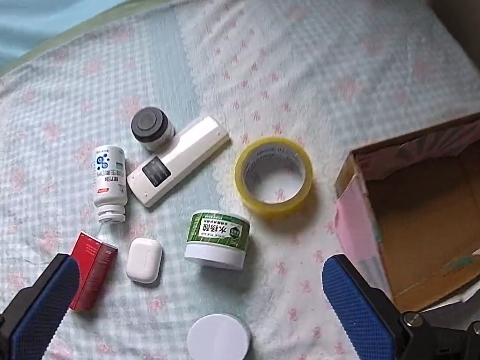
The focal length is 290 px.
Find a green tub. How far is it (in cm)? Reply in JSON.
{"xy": [217, 239], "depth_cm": 29.6}
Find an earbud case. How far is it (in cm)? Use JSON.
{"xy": [145, 259], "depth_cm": 35.4}
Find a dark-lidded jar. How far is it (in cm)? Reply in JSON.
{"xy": [152, 129], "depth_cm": 38.9}
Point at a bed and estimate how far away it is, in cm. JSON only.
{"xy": [363, 52], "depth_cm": 40.3}
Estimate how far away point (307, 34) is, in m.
0.445
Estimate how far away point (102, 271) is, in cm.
36.2
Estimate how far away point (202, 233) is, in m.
0.304
